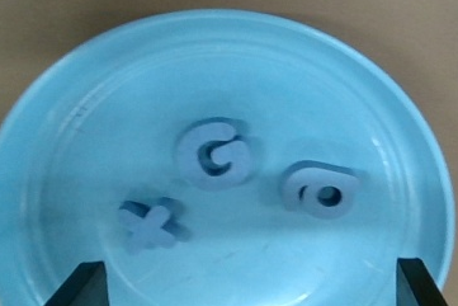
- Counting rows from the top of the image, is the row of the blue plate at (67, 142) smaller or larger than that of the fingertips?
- Smaller.
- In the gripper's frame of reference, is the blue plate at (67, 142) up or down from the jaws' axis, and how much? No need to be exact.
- Up: 0.03m.
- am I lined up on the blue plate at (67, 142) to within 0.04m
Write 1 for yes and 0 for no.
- 0
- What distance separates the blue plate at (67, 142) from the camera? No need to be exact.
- 0.20m.
